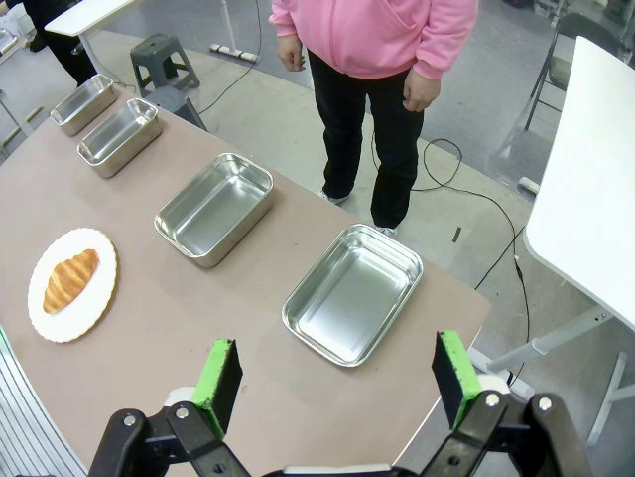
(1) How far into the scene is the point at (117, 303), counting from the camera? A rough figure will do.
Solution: Approx. 21 inches
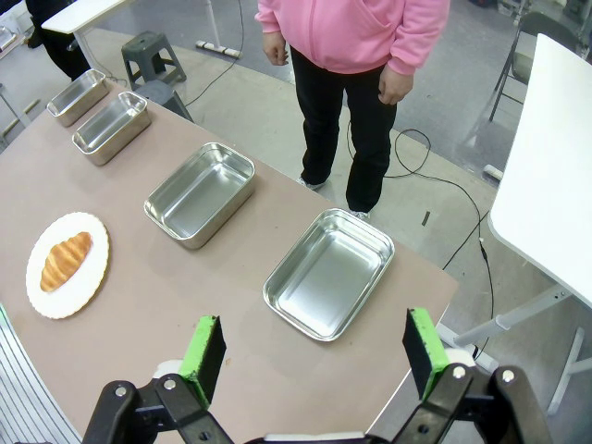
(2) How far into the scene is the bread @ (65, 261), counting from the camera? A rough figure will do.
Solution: Approx. 20 inches
